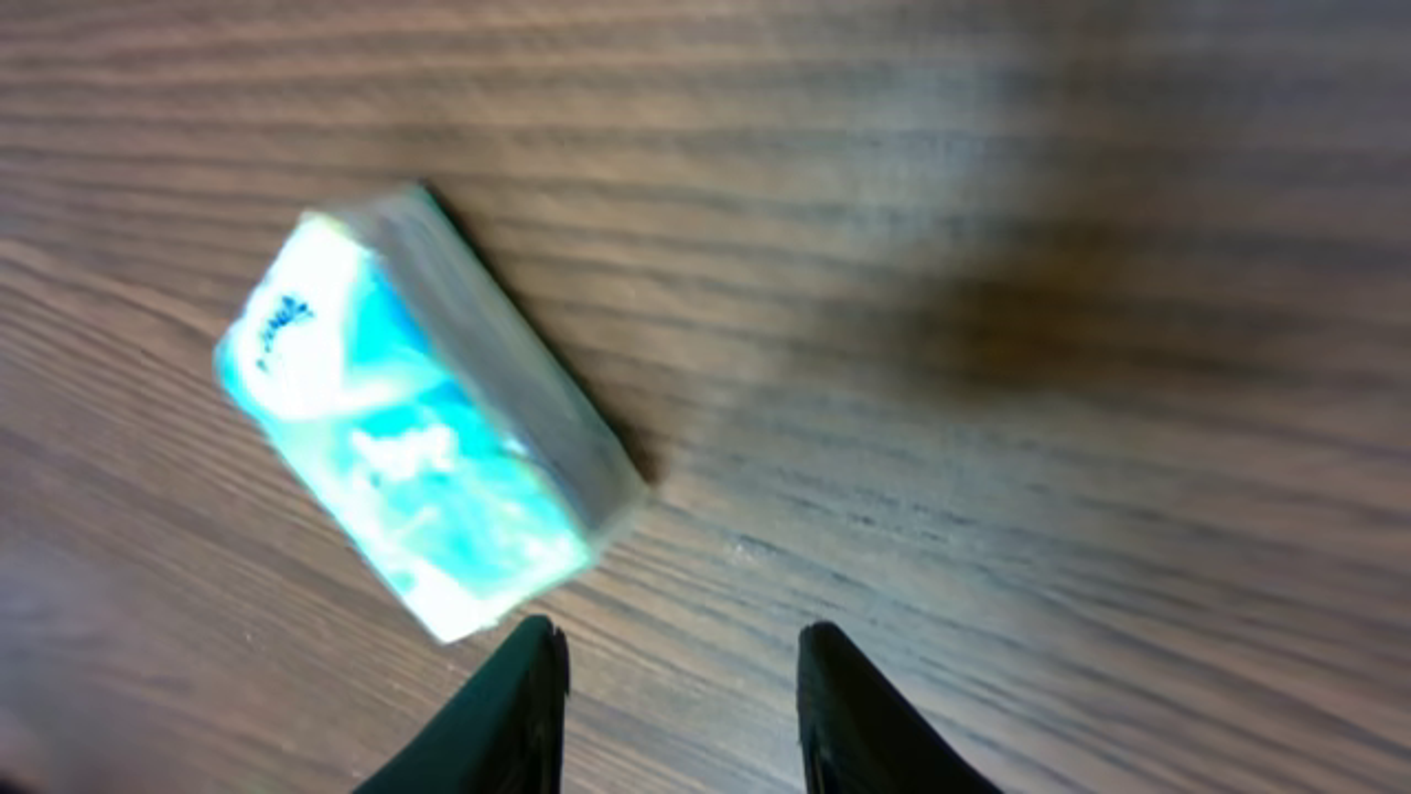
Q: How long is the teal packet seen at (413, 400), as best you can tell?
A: My estimate is 7.2cm.
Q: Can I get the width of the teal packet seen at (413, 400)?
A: It's about 5.1cm across.
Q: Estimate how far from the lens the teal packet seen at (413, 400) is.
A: Around 11.6cm.
